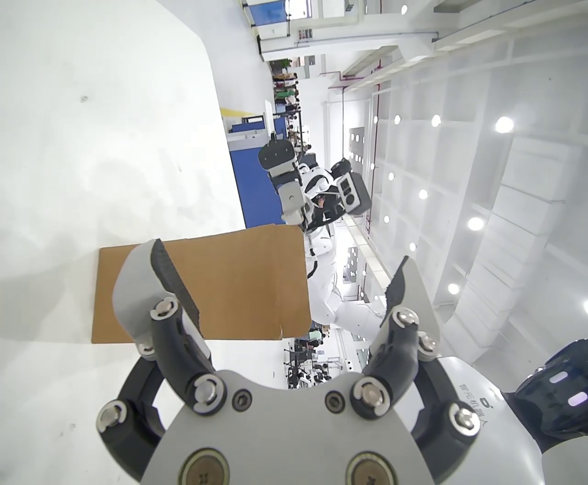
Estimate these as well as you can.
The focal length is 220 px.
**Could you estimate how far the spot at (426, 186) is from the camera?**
~5.50 m

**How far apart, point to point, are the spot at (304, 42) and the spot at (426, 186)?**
~4.68 m

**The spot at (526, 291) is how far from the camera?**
~3.80 m

